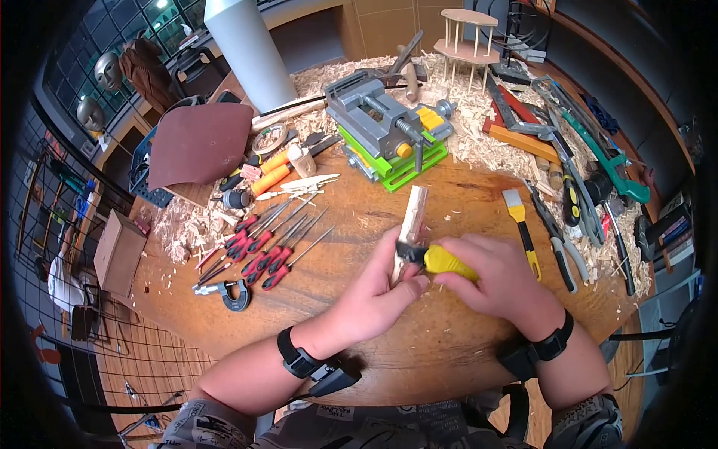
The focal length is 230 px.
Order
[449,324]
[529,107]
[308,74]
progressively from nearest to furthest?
[449,324] < [529,107] < [308,74]

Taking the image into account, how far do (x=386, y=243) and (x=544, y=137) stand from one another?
34.6 cm

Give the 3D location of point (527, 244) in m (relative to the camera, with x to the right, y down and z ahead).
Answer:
(0.257, 0.041, 0.280)

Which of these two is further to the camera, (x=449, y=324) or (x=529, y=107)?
(x=529, y=107)

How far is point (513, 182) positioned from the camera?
328mm

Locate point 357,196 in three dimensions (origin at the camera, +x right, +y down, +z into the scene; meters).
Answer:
(-0.001, -0.032, 0.371)

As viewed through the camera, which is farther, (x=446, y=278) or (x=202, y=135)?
(x=202, y=135)

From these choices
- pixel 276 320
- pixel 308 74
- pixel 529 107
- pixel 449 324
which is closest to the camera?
pixel 449 324

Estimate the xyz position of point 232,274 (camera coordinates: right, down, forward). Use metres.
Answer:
(-0.218, 0.100, 0.348)

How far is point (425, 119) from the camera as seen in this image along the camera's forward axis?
1.183 feet

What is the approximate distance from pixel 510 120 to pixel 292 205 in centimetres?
43.7

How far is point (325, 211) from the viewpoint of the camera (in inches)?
14.57

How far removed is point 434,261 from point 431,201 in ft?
0.46

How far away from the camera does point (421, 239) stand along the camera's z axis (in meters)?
0.32

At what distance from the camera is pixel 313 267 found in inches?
13.11

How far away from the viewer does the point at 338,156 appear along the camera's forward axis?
416 millimetres

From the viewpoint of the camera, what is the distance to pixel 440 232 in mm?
318

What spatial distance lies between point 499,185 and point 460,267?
194 millimetres

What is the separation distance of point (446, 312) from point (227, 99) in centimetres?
65.0

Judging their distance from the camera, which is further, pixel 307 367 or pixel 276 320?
pixel 276 320

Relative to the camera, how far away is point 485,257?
0.658 feet

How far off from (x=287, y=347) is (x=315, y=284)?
0.368 feet

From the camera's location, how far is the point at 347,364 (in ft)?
0.79
